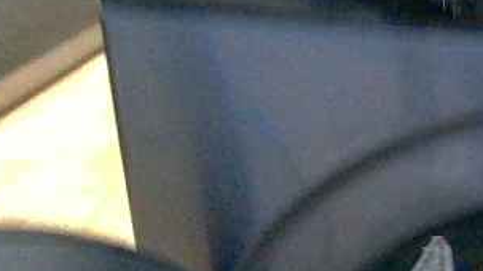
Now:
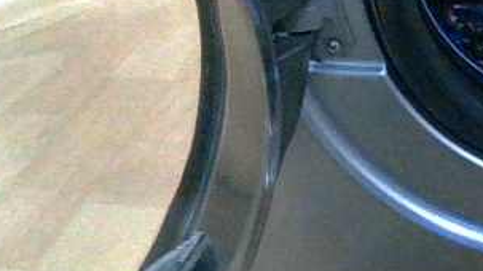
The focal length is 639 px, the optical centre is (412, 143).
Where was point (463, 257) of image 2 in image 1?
out of view
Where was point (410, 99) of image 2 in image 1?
out of view
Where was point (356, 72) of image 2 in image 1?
out of view
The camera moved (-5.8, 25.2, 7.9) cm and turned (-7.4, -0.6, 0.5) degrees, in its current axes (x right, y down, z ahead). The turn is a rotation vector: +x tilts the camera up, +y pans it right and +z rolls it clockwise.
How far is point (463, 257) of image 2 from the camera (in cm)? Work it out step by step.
Same point in image 1: out of view, so can't triangulate
Depth ≈ 56.3 cm
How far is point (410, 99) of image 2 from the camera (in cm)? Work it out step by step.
Same point in image 1: out of view, so can't triangulate
Depth ≈ 48.8 cm
